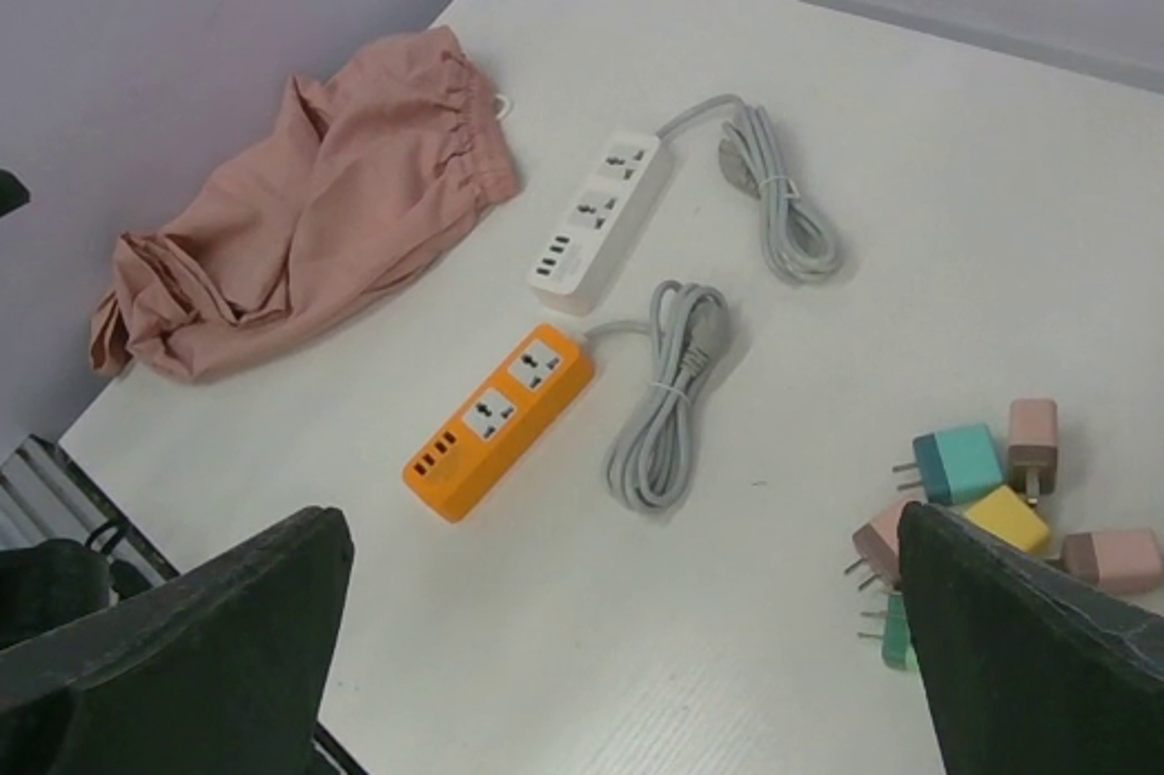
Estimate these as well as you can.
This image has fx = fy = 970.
To shift a digital zoom from framing the orange socket strip to framing the pale pink plug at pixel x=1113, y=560, which horizontal direction must the view pan in the image, left or right?
right

If arms enter from the left and right edges of the photo and the nearer arm always does the grasp, should the left arm take the pale pink plug?
no

